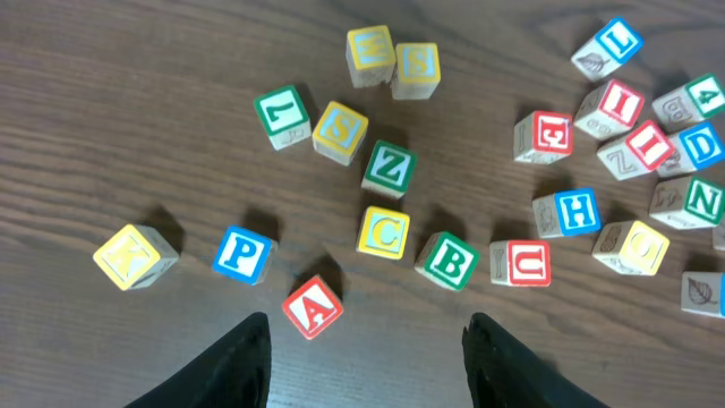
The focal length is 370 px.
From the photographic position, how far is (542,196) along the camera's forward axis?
0.946ft

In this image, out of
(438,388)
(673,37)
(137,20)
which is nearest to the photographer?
(438,388)

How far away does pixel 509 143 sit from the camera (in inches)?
11.53

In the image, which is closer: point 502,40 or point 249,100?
point 249,100

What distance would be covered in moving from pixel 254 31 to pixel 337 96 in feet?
0.277

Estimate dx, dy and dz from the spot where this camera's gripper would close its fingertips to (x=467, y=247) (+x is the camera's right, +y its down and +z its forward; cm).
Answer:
(7.0, -0.5, 15.2)

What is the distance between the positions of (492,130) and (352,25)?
0.141 metres

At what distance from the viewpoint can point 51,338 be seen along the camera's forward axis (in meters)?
0.244

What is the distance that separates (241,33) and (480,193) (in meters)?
0.225

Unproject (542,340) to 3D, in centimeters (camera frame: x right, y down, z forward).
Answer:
(13.1, 10.1, 27.2)

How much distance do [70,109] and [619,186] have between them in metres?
0.427

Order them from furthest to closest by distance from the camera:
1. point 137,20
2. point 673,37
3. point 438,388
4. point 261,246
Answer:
point 673,37 > point 137,20 > point 438,388 > point 261,246

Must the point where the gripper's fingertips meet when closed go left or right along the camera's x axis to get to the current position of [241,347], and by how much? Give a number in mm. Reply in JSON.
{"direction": "left", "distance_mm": 24}

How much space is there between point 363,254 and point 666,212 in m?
0.234

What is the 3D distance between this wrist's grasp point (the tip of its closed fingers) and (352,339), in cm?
17.7

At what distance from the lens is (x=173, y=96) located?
27.6cm

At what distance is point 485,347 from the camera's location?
0.266ft

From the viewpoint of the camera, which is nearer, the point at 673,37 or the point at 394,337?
the point at 394,337

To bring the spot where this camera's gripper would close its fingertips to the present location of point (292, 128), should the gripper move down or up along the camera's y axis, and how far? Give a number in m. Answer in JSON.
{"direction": "up", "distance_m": 0.085}

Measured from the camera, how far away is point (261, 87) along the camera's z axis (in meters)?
0.283

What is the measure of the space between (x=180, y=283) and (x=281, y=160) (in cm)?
11.2

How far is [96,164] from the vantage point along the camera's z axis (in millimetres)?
264

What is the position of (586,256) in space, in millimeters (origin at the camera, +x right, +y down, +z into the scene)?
(172, 40, 284)

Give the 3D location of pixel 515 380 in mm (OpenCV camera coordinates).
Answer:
(27, 31, 65)

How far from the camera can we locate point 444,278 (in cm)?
24.3

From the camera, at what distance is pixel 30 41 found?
0.273 meters

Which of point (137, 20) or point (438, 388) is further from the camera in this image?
point (137, 20)
